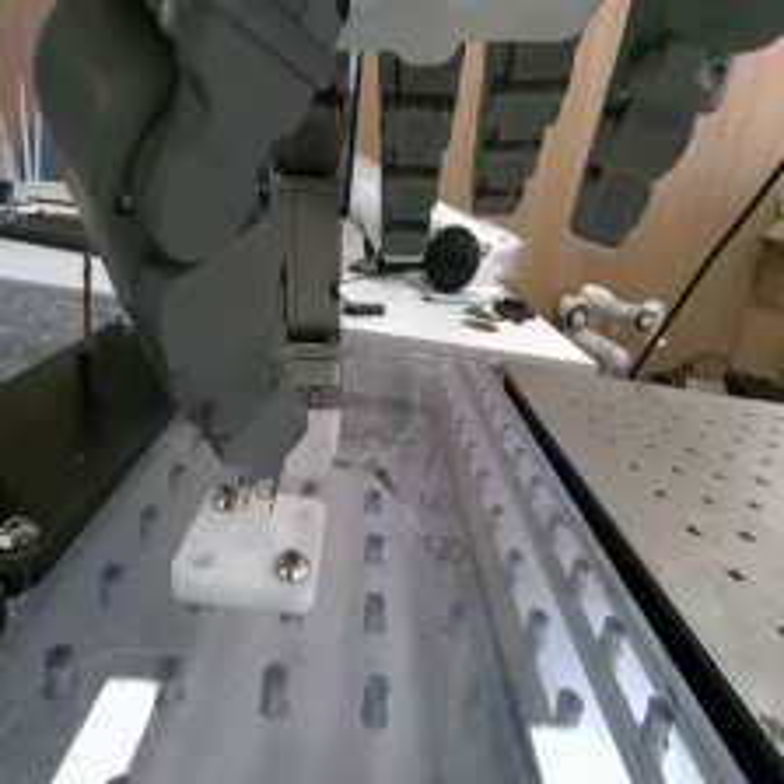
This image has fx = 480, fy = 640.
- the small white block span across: 1.6 inches.
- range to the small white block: 5.1 inches.
